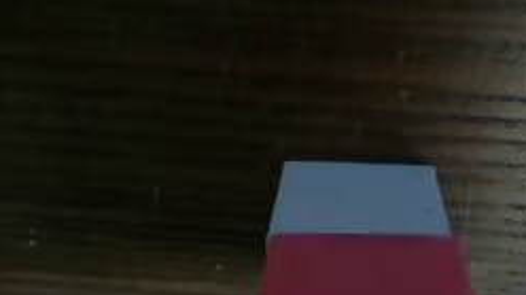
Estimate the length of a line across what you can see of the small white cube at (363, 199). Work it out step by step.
Physical span ~ 2.5 cm
Edge pixels: (276, 199), (442, 199)
Span in the image = 442 - 276 = 166 px
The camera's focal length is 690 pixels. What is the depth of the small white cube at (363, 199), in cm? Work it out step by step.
Distance = focal length * physical span / span in the image = 690 * 2.5 / 166 = 10.4 cm
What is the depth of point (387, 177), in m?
0.113
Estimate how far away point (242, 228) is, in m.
0.122
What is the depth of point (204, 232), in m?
0.122
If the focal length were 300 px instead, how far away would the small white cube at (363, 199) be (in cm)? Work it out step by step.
Distance = focal length * physical span / span in the image = 300 * 2.5 / 166 = 4.5 cm
